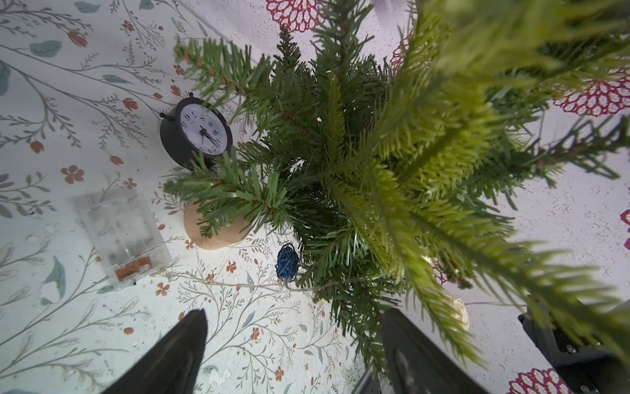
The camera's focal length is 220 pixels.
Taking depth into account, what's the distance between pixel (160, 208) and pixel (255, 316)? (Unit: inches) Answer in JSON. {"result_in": 7.5}
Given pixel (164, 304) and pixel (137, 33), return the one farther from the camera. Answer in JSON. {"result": "pixel (137, 33)"}
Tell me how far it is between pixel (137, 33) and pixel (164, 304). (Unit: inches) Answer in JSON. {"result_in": 13.0}
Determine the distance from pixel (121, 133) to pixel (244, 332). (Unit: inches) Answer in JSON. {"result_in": 10.9}
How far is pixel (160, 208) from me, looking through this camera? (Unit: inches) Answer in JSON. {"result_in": 10.3}
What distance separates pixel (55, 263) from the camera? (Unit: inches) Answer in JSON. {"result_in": 7.2}
